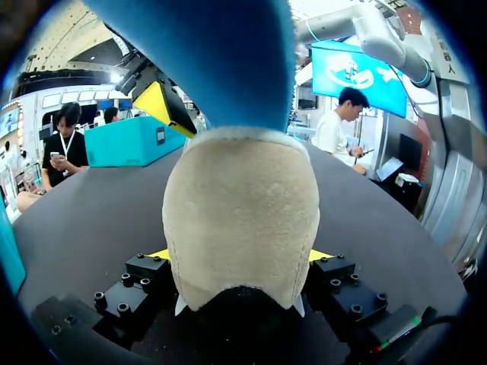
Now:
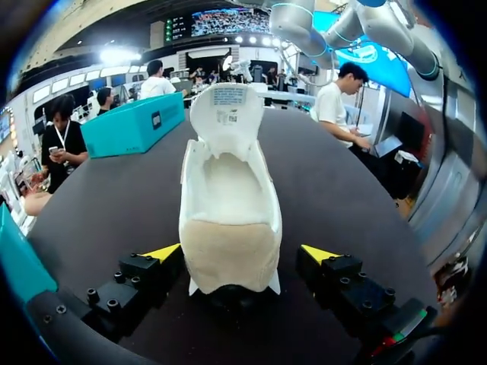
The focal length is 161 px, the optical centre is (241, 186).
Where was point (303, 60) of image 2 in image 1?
[302, 92]
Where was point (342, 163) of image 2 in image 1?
[350, 180]
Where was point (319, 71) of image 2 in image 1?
[318, 104]
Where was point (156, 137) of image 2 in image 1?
[159, 153]
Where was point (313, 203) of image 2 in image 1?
[328, 214]
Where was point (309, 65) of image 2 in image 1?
[309, 95]
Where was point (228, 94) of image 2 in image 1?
moved
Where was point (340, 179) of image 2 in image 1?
[351, 193]
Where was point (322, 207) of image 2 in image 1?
[338, 218]
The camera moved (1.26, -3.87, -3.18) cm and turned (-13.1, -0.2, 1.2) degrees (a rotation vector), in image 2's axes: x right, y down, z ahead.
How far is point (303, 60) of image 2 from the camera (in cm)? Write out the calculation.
Same point in image 1: (302, 92)
Lens distortion: too large to triangulate
Depth by eye ~ 381.2 cm
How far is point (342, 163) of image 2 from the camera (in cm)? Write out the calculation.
Same point in image 1: (350, 180)
Lens distortion: too large to triangulate
Depth by eye ~ 37.2 cm
